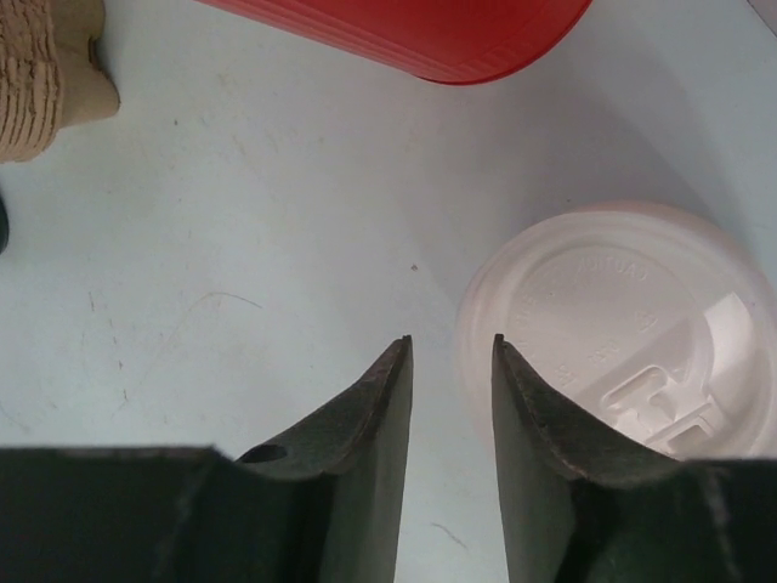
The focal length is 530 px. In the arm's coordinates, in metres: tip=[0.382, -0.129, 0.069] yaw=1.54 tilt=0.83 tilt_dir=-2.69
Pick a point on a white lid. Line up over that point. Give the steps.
White lid: at (624, 294)
Going straight down, the gripper lands at: (496, 325)
Error right in the image ≈ 0.042 m
Error up in the image ≈ 0.014 m
Image right, in the arm's axes = (cos(yaw), sin(yaw)) = (cos(1.54), sin(1.54)) = (0.031, 1.000)
Image up, in the arm's axes = (-sin(yaw), cos(yaw)) = (-1.000, 0.031)
Move = error right × image right + error up × image up = 0.042 × (0.031, 1.000) + 0.014 × (-1.000, 0.031) = (-0.013, 0.042) m
New position = tip + move = (0.382, -0.129) + (-0.013, 0.042) = (0.369, -0.087) m
Distance to move = √((-0.013)² + 0.042²) = 0.044 m
Already lined up (within 0.02 m)? 0.044 ≥ 0.02, so no
